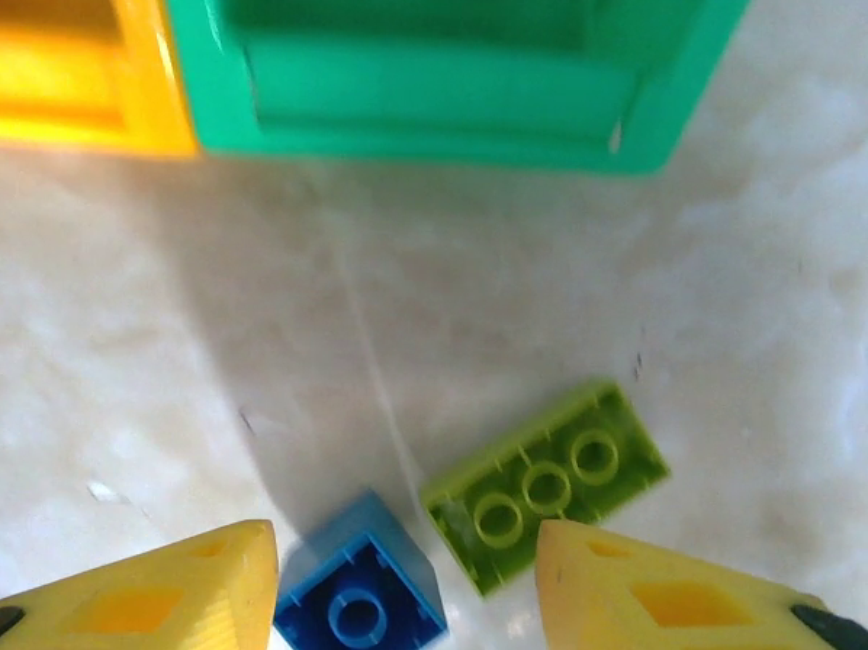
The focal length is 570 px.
Putting the upside-down yellow-green brick at x=547, y=485 and the blue brick at x=362, y=605 in a lunchbox without changing their sideways order in the image, on which side does the blue brick at x=362, y=605 end up: right or left? left
Someone who gets it right says the upside-down yellow-green brick at x=547, y=485 is on which side of the gripper in the camera view, right or left? right
